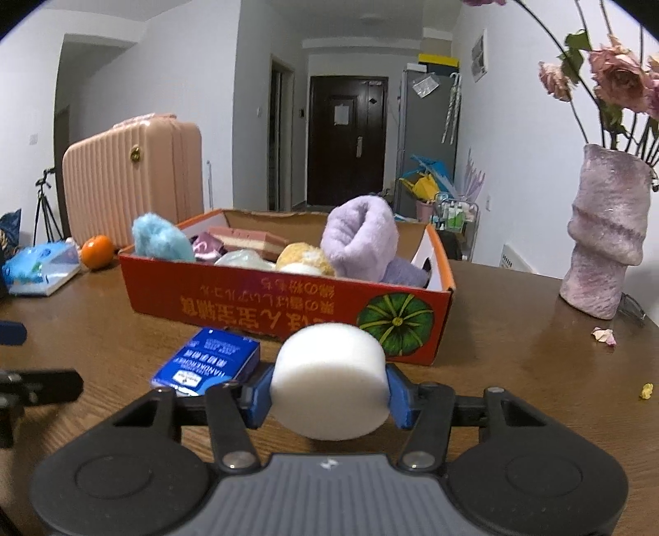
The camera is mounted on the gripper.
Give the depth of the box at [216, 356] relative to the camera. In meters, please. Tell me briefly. Roughly 0.203 m.
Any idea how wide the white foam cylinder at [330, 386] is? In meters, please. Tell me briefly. It's about 0.046 m across.
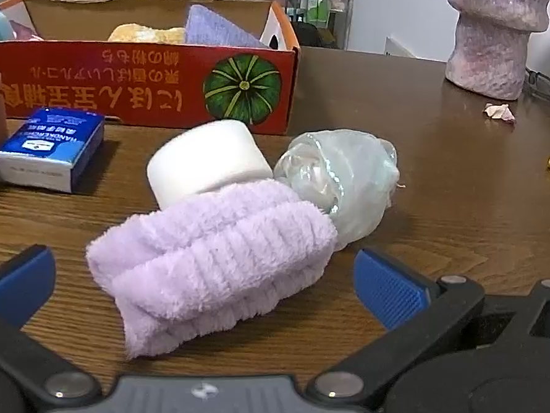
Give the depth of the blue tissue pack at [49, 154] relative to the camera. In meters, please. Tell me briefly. Roughly 0.268 m.
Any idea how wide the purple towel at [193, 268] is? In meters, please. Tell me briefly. It's about 0.056 m across.
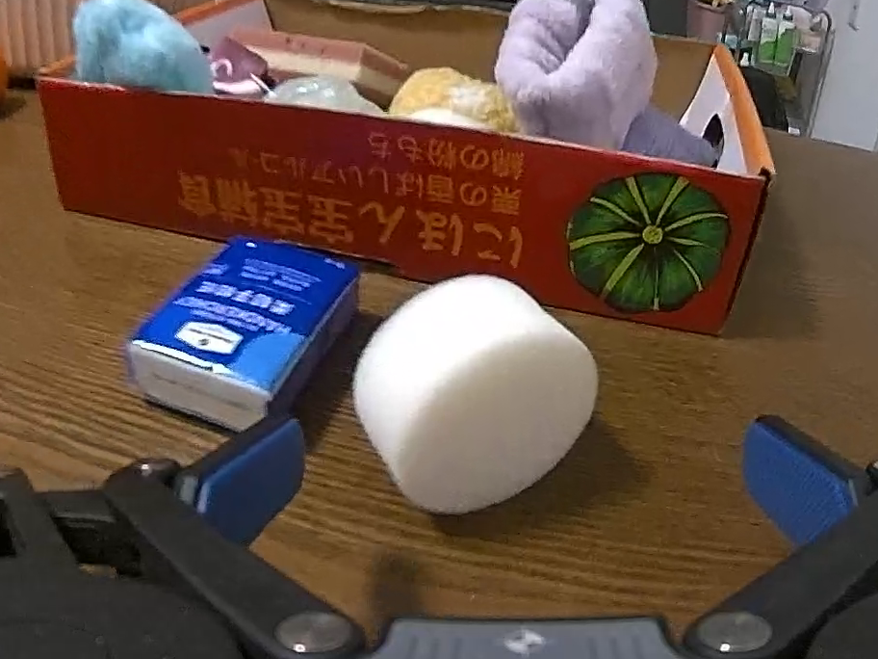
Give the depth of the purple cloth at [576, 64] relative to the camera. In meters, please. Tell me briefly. Roughly 0.263 m.
